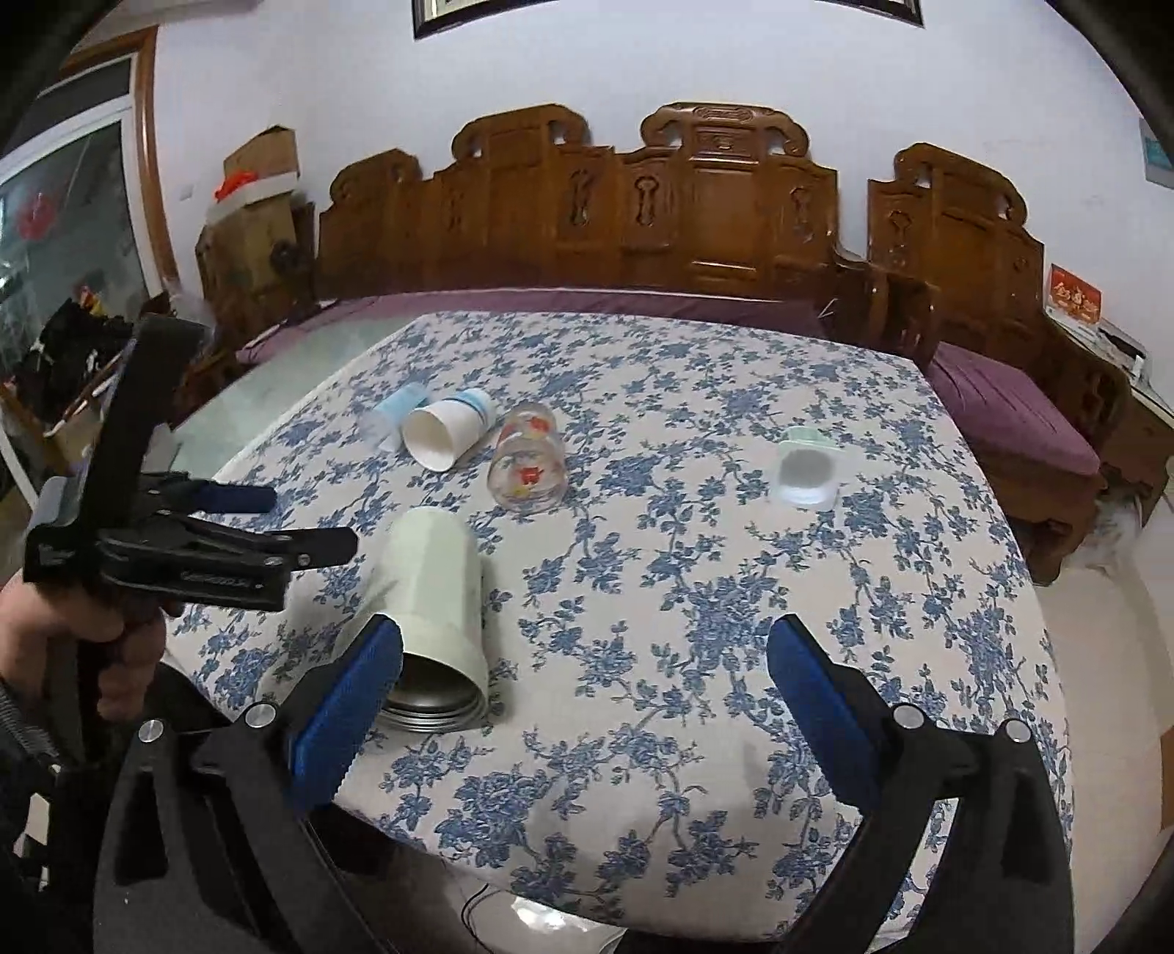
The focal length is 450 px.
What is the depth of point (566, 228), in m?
1.318
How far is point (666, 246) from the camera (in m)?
1.245
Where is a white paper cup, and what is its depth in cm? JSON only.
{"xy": [438, 432], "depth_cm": 42.6}
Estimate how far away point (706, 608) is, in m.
0.304
